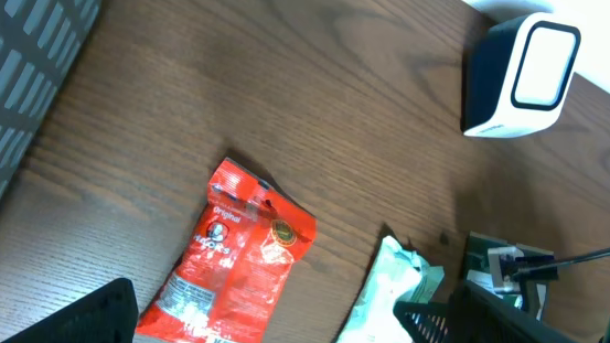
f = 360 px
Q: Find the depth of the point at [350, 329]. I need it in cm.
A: Approx. 37.5 cm
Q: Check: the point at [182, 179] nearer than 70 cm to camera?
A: Yep
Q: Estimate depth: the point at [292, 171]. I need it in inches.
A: Approx. 14.0 in
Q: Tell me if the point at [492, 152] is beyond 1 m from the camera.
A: Nope
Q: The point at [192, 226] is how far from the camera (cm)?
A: Approx. 32.2 cm
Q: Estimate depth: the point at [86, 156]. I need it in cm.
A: Approx. 29.3 cm
